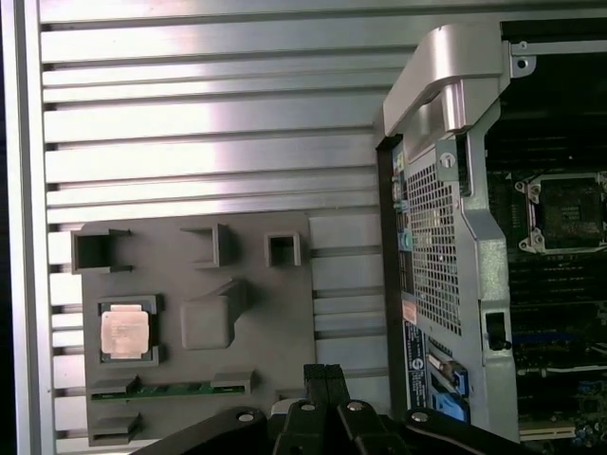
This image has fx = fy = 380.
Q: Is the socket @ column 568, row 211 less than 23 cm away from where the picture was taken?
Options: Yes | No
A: No
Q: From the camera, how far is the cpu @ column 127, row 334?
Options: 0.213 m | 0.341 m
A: 0.341 m
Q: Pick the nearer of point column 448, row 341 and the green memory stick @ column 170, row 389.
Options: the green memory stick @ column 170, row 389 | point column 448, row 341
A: point column 448, row 341
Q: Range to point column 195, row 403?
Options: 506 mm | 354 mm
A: 354 mm
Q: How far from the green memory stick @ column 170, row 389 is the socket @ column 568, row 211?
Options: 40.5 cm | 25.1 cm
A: 40.5 cm
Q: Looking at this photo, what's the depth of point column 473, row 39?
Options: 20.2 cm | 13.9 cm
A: 20.2 cm
